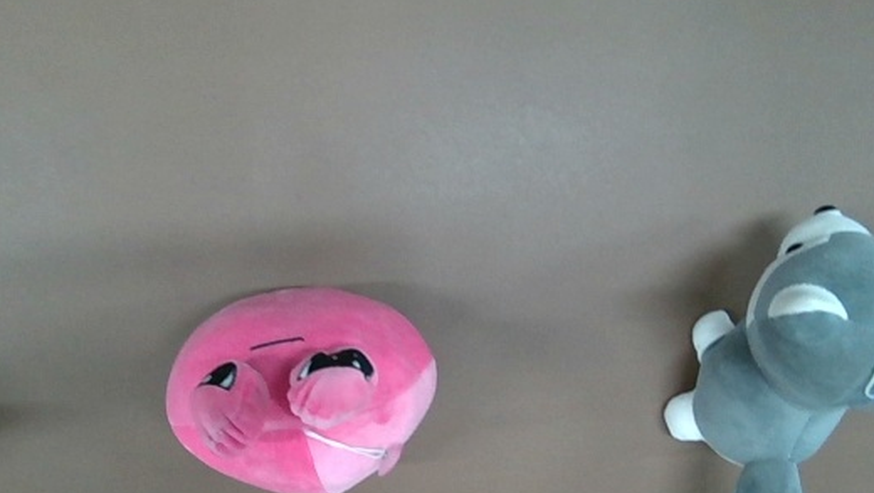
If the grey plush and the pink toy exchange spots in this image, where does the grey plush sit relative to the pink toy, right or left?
Left.
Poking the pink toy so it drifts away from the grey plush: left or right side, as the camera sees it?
Right.
